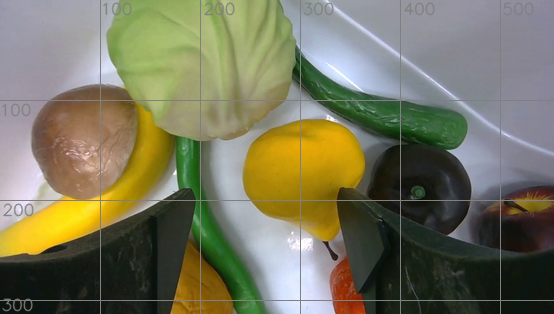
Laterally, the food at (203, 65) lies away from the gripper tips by 2.7 cm left.
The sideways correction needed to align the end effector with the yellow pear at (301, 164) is 1.9 cm right.
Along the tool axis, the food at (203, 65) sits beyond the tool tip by 3.2 cm.
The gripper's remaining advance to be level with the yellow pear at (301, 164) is 1.3 cm.
